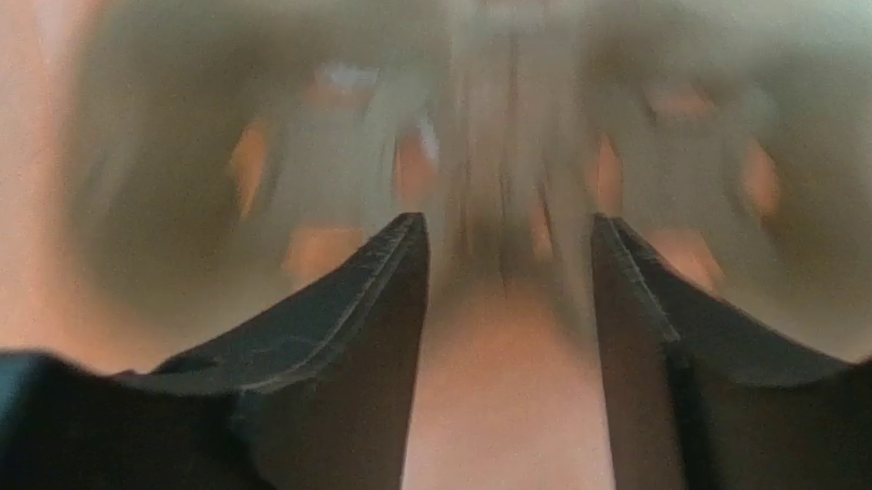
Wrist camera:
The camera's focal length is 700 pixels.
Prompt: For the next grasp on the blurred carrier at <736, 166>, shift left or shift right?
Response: right

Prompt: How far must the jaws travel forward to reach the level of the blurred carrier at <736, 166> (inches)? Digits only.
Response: 0.9

